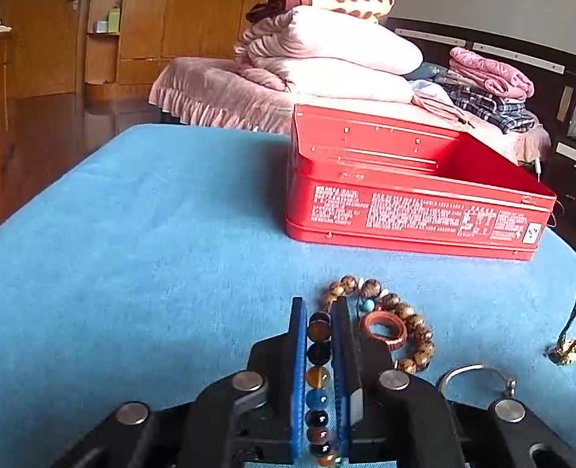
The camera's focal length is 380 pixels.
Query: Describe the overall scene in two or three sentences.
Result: A black gripper reaches over a blue surface, holding a strand of multicoloured beads between its jaws. Other beaded and ring-shaped items lie nearby, with a red open container behind them. In the background, folded bedding and fabrics are piled up on what looks like a bed.
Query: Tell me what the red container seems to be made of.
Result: Rigid plastic, it seems
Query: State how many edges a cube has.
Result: Twelve edges
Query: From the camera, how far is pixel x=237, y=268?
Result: 25.6 cm, roughly.
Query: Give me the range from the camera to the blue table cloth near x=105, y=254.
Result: 24.7 cm or so.
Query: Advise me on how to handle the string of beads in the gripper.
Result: Hold it gently and lift it slowly so the string doesn't snag or break.
